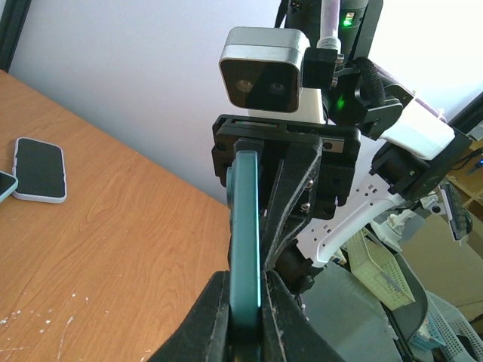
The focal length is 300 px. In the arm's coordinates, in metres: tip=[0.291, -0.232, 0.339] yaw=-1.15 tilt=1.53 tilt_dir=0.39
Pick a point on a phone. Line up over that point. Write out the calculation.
Phone: at (245, 219)
Spot straight below the gripper: below the image
Gap right in the image ≈ -0.013 m
Gap up in the image ≈ 0.005 m
Image right, in the arm's axes = (cos(yaw), sin(yaw)) = (cos(-1.15), sin(-1.15)) = (0.408, -0.913)
Image up, in the arm's axes = (-sin(yaw), cos(yaw)) = (0.913, 0.408)
Move = gap right × image right + gap up × image up = -0.013 × (0.408, -0.913) + 0.005 × (0.913, 0.408) = (-0.001, 0.014) m
New position = tip + move = (0.291, -0.232) + (-0.001, 0.014) = (0.290, -0.218) m
Distance to move = √((-0.001)² + 0.014²) = 0.014 m
Lined up before the move (within 0.02 m)? 0.014 < 0.02, so yes
